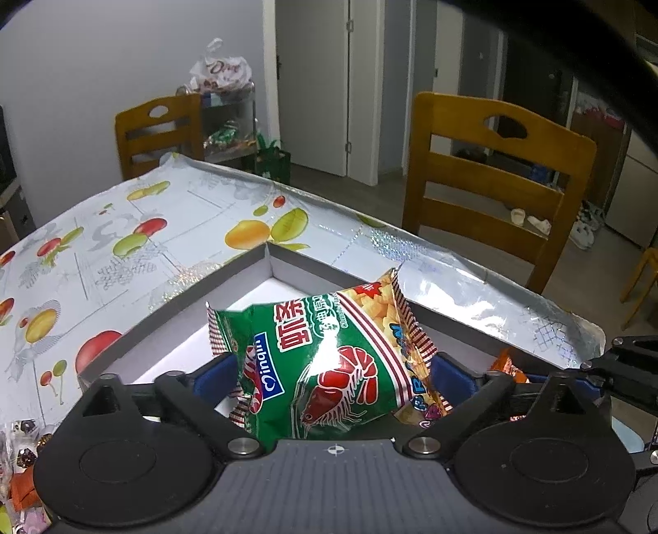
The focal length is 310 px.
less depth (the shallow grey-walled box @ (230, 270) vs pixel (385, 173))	The shallow grey-walled box @ (230, 270)
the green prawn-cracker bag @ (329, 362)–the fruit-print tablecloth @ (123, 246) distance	0.354 metres
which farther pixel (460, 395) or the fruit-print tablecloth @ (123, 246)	The fruit-print tablecloth @ (123, 246)
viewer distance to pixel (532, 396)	0.080 metres
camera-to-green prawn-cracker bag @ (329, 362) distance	0.130 metres
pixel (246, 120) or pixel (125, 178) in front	Pixel (125, 178)
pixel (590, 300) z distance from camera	1.365 metres
